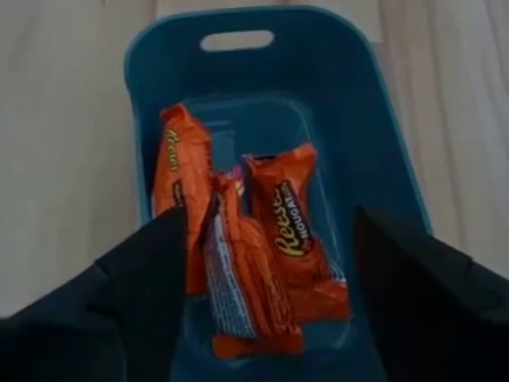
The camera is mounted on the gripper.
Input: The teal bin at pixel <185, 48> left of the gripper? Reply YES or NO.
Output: YES
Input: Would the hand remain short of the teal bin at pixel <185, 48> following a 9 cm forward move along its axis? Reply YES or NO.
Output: YES
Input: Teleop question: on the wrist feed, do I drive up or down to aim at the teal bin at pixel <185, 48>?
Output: Up.
